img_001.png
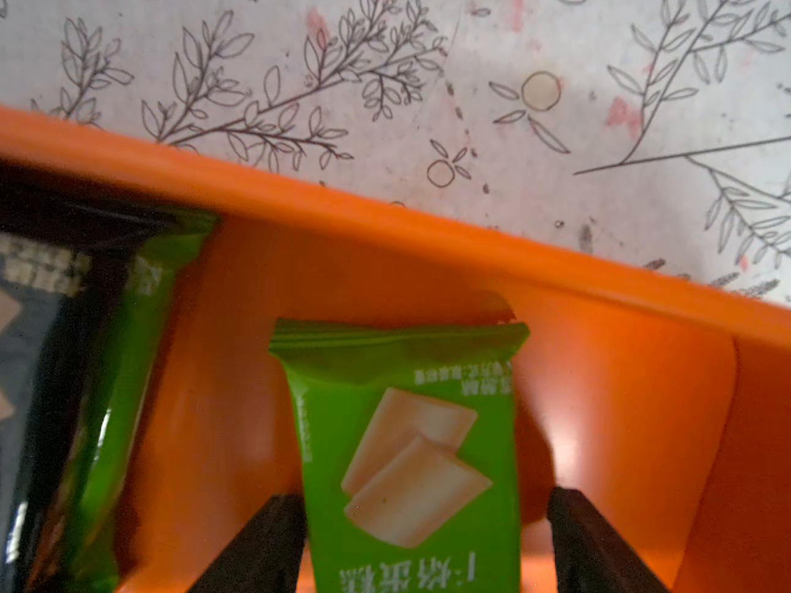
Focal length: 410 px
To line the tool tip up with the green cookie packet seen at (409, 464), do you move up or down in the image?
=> Up
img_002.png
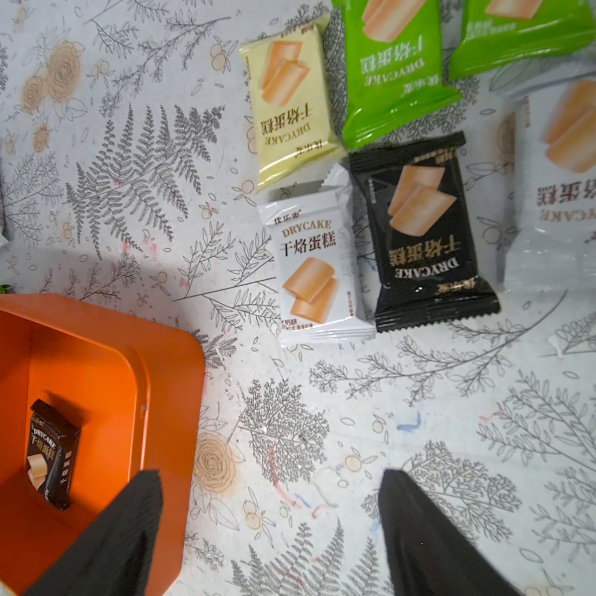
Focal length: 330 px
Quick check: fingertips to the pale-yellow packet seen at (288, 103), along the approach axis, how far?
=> Around 0.148 meters
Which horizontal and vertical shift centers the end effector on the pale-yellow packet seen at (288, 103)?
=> Right 0.009 meters, up 0.095 meters
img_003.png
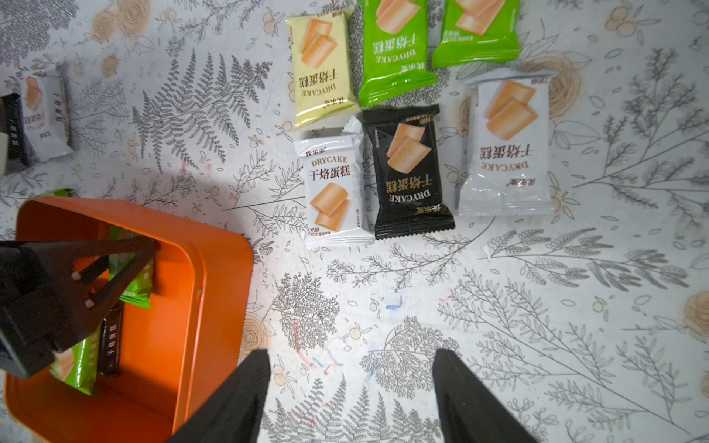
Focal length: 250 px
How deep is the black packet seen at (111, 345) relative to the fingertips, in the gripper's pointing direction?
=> Around 0.102 meters
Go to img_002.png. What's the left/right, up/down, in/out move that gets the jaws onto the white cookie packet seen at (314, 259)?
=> Right 0.023 meters, up 0.024 meters, forward 0.109 meters
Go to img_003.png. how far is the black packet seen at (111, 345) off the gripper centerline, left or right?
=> Left 0.236 meters
